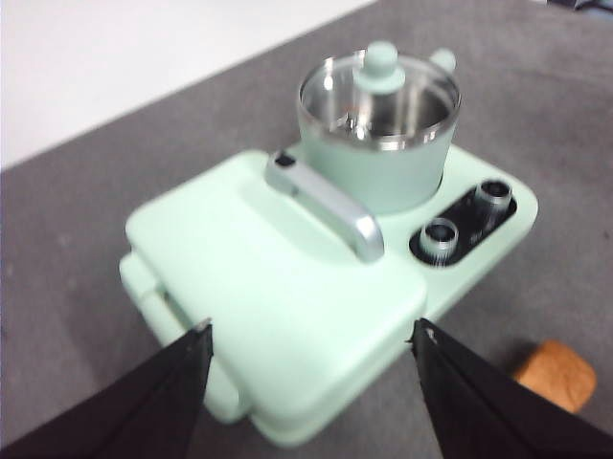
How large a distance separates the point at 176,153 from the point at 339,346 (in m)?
0.421

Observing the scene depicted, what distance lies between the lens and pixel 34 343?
0.430 meters

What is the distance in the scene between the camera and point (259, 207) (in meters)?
0.416

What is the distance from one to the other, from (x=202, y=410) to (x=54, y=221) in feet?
1.073

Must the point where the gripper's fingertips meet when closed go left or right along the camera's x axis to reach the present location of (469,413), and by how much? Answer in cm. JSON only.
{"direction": "right", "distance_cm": 3.0}

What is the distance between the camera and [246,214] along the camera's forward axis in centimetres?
41.1

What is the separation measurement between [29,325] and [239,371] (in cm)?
27.2

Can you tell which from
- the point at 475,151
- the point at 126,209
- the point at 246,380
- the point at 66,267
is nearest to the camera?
the point at 246,380

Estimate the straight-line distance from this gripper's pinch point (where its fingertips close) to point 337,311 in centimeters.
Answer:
21.5

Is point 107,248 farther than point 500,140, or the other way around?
point 500,140

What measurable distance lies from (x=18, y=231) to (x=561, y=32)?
0.929 metres

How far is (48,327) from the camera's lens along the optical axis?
0.441 metres

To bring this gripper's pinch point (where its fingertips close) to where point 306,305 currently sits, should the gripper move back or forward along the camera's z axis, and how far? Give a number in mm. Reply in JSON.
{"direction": "forward", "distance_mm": 217}

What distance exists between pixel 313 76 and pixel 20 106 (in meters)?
0.421

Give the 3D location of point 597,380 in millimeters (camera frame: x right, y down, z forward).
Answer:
(243, 129, 374)

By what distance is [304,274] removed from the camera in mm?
360

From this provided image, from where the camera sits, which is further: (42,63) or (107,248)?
(42,63)

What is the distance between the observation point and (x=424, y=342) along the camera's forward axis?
108 mm

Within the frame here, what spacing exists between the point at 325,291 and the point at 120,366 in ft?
0.704

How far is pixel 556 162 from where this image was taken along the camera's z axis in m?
0.566

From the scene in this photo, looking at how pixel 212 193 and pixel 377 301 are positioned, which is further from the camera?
pixel 212 193

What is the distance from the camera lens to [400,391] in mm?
377

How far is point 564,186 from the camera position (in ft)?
1.754

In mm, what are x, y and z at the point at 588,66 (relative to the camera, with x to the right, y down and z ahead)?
(450, -269, 714)

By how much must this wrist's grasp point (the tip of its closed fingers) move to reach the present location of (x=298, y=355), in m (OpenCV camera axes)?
(-0.012, 0.061, 0.190)

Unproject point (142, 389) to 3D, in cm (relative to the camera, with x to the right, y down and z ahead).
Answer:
(-3.3, 3.1, 8.5)

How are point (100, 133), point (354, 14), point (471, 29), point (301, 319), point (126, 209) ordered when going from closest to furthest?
point (301, 319)
point (126, 209)
point (100, 133)
point (471, 29)
point (354, 14)
